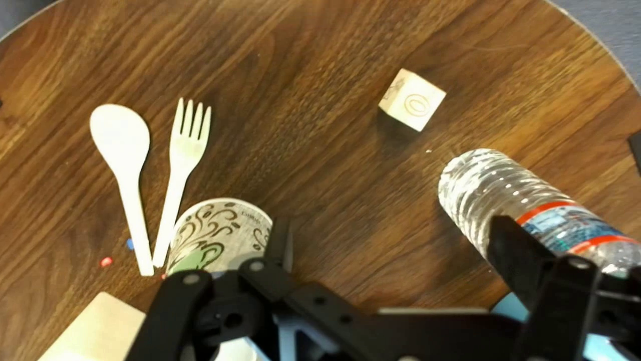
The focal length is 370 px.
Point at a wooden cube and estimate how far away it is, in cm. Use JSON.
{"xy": [412, 100], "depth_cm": 24.3}
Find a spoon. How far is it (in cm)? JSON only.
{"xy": [120, 136], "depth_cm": 25.7}
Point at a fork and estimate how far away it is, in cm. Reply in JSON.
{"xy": [187, 145], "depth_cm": 26.9}
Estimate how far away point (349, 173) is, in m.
0.296
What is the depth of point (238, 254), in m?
0.248
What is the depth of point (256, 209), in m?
0.297
